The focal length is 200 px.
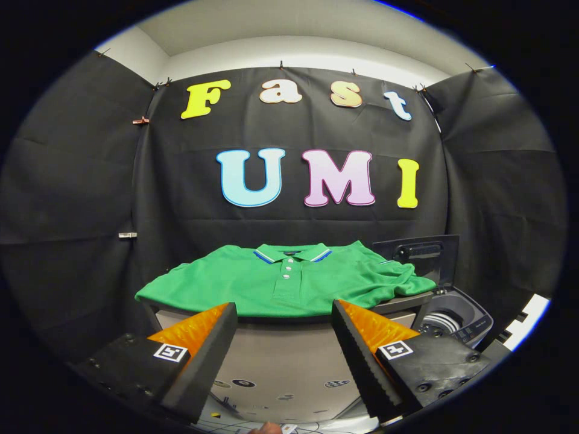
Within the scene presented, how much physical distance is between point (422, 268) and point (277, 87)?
1.215m

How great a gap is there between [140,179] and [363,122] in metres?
1.274

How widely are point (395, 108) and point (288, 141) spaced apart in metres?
0.774

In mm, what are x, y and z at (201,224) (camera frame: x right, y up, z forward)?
(-437, -39, 910)

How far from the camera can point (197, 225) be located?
91.0 centimetres

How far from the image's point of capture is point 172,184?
88.7 cm

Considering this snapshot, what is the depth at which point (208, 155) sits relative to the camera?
2.937 feet

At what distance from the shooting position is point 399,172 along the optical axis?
938mm

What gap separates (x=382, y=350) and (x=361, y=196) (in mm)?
944

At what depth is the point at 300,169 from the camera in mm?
925

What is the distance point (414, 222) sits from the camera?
94.1cm

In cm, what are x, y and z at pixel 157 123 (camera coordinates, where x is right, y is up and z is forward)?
(-78.0, 66.2, 85.7)

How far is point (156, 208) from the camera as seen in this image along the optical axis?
34.84 inches

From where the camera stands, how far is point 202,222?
910 millimetres

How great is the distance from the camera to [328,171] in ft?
3.048

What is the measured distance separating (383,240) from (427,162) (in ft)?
2.079

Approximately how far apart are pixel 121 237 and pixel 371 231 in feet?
4.259

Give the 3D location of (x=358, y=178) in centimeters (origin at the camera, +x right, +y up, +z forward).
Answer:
(34.6, 22.6, 93.3)
